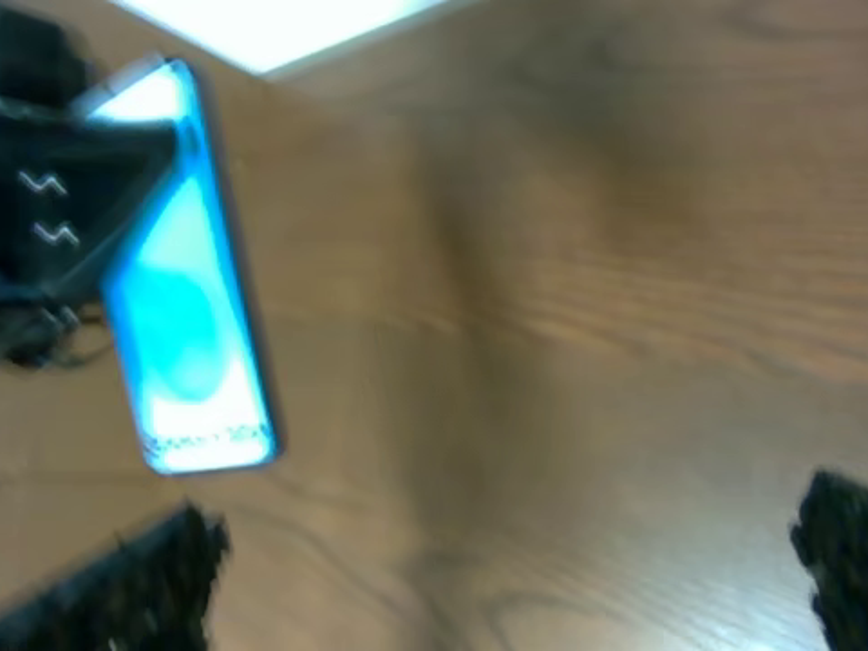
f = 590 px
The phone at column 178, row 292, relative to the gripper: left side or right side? left
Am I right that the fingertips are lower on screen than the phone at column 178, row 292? yes
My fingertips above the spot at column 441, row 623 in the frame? yes
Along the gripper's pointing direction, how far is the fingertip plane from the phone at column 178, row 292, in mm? roughly 142 mm
